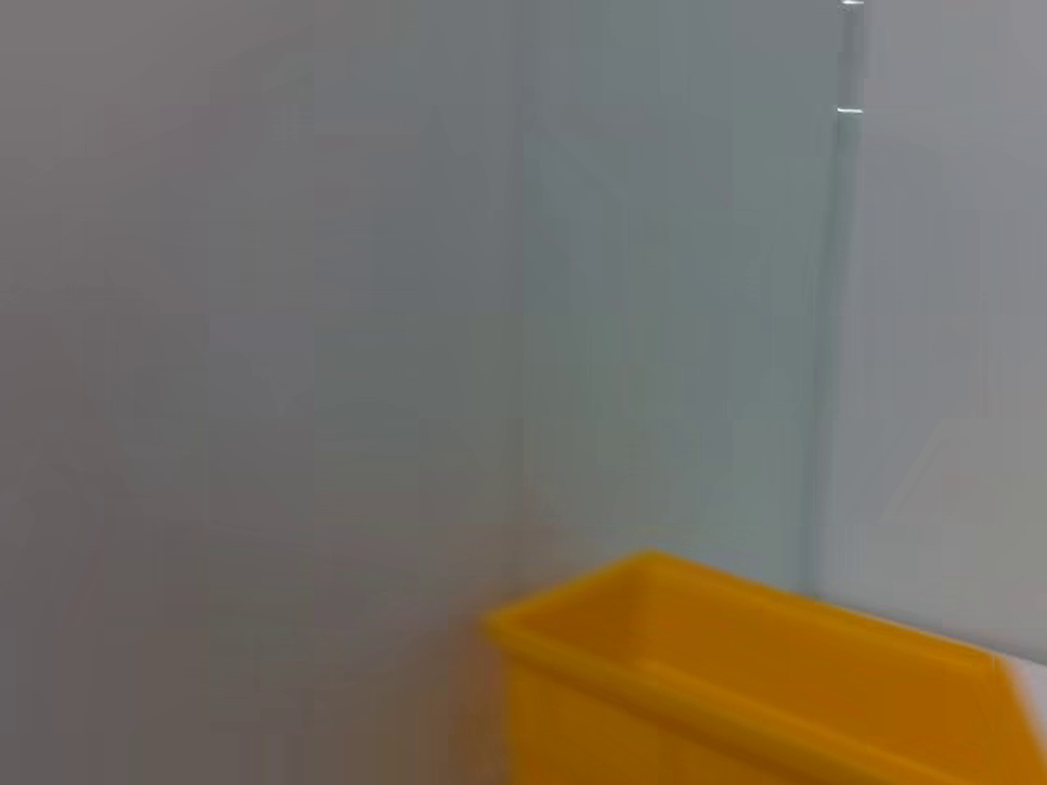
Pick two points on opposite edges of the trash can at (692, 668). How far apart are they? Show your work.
Real span ≈ 22.0 cm
Opposite edges: (503, 668), (1008, 668)
Span in the image = 1008 − 503 = 505 px
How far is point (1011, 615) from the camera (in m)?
0.75
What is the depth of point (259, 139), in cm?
35.1
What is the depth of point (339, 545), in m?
0.41
